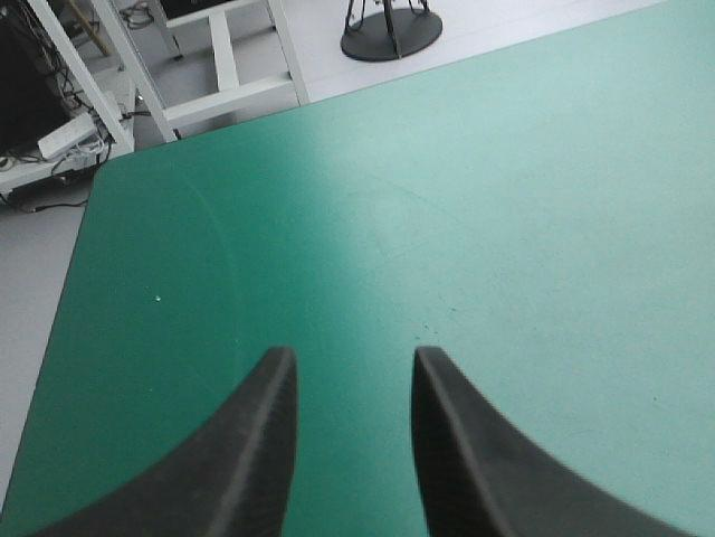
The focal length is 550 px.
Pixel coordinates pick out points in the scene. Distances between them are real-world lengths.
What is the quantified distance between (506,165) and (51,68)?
6.768 ft

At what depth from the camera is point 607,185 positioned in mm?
558

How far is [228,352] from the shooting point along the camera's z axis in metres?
0.506

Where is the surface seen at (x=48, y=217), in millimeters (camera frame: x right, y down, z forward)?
(-1225, -94, 2246)

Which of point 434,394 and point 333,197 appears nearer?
point 434,394

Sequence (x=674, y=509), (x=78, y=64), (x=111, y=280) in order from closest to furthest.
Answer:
(x=674, y=509), (x=111, y=280), (x=78, y=64)

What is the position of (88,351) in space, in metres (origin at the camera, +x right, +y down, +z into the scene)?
(-0.257, 0.108, 0.542)

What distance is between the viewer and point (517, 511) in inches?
2.45

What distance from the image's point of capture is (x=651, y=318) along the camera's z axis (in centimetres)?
44.5

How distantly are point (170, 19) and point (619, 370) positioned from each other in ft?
10.445

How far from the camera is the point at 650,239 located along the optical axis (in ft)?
1.639

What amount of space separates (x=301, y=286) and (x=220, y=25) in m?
2.591

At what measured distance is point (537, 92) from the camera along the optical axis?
2.279ft

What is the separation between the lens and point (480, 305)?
487mm

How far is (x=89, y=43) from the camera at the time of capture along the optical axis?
3120 millimetres

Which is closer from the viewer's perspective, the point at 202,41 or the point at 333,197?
the point at 333,197

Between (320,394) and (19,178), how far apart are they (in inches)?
82.22

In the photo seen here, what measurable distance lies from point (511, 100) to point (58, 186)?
2243 millimetres

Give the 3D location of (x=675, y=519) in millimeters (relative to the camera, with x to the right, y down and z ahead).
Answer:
(200, 173, 345)

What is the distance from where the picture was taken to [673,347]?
16.73 inches

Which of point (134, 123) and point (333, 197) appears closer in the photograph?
point (333, 197)

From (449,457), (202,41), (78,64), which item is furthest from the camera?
(202,41)

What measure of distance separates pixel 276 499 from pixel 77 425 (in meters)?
0.463
